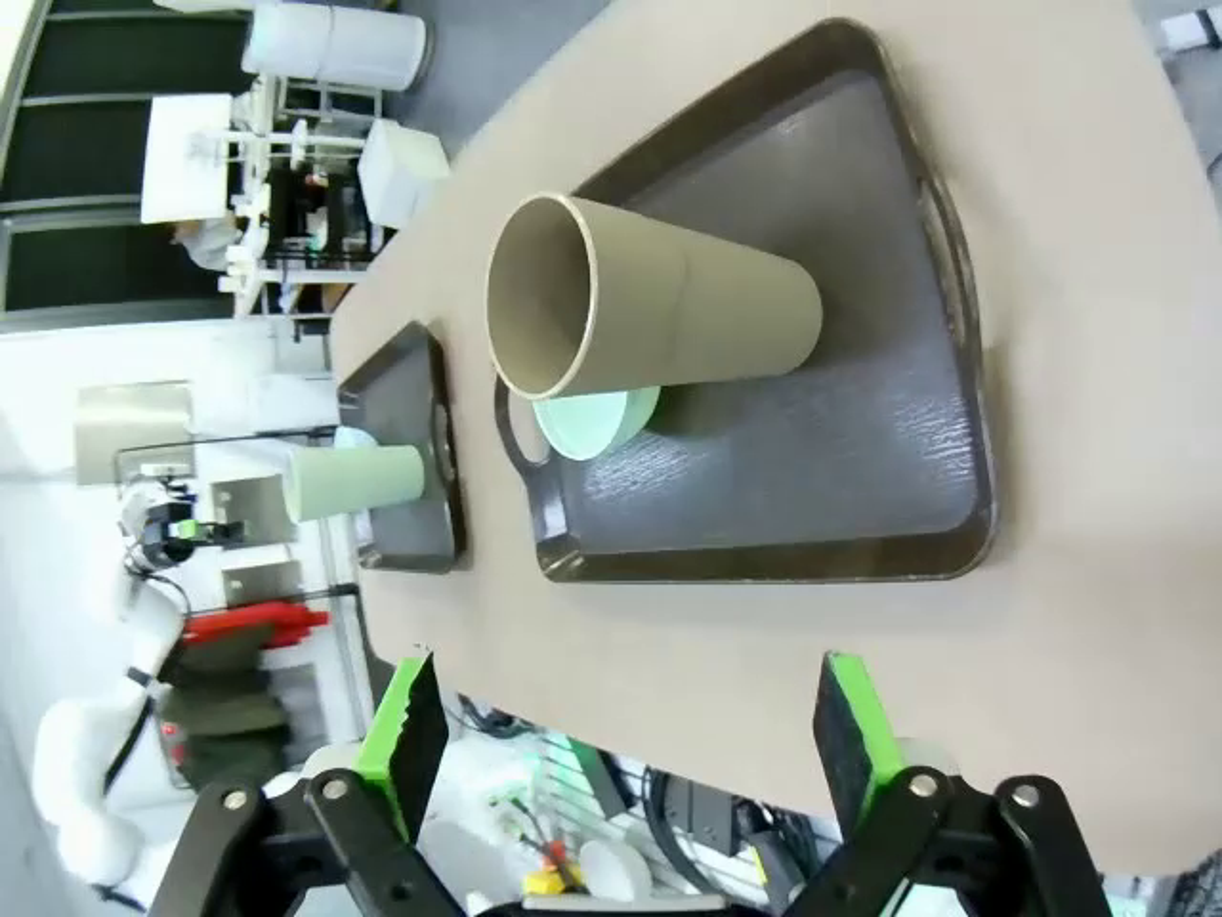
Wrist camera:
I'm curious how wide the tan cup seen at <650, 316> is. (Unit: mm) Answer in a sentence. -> The physical width of the tan cup seen at <650, 316> comes out to 73 millimetres.
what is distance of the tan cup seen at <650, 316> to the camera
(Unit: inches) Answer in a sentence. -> Relative to the camera, the tan cup seen at <650, 316> sits at a depth of 10.4 inches.
